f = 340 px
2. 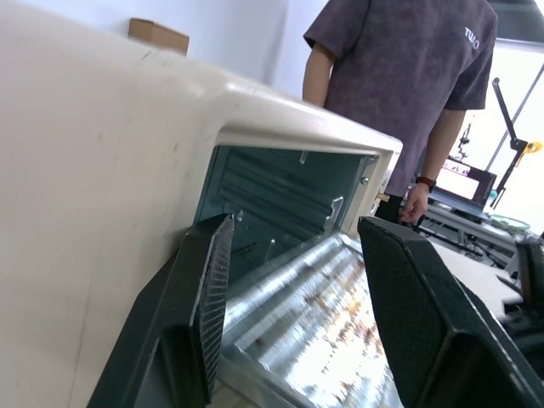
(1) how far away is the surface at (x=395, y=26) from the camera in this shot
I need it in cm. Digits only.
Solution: 87.1
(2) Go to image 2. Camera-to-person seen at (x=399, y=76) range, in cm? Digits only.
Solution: 89.1
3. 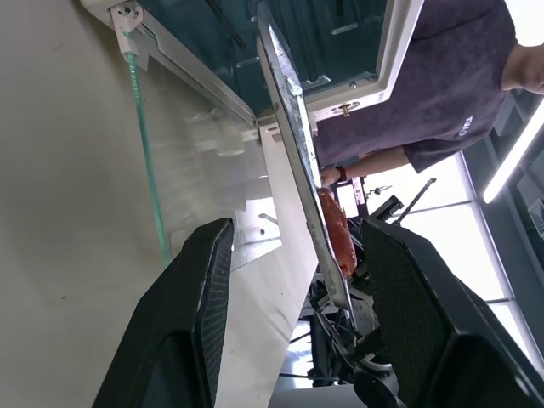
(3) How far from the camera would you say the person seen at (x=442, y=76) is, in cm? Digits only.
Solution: 88.4
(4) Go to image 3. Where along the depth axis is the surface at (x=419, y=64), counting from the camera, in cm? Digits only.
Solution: 87.7
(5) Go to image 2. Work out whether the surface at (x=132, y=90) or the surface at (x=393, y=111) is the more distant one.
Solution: surface at (x=393, y=111)
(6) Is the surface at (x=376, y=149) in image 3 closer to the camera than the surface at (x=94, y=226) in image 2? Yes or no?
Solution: no
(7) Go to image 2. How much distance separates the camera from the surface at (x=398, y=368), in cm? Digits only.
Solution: 7.5
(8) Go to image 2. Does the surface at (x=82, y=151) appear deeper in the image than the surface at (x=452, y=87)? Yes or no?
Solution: no
